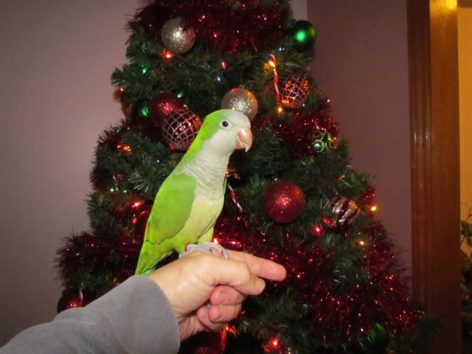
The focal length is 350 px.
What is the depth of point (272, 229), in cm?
79.8
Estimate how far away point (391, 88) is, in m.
1.013
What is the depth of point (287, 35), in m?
0.901
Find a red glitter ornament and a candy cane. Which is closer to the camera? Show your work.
Red glitter ornament: pixel (284, 201), depth ~ 68.6 cm
Candy cane: pixel (275, 76), depth ~ 80.7 cm
Depths: 68.6 < 80.7
Closer to the camera: red glitter ornament
